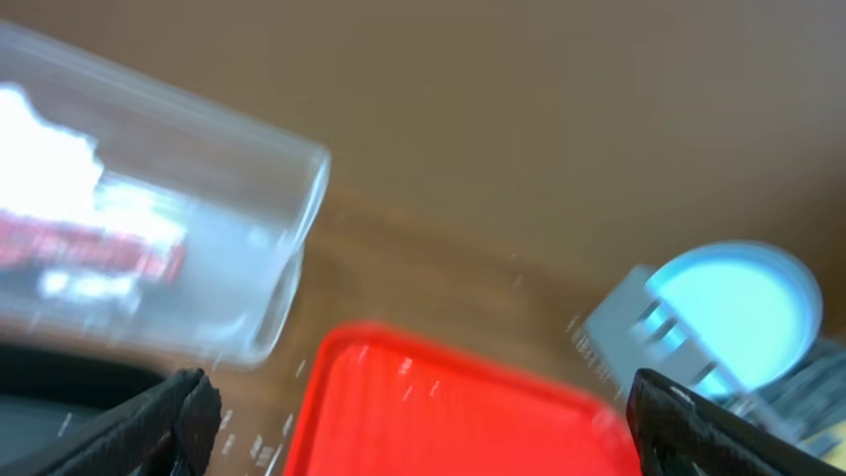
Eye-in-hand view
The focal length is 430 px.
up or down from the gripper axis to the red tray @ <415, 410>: down
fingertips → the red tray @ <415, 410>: 25.1 centimeters
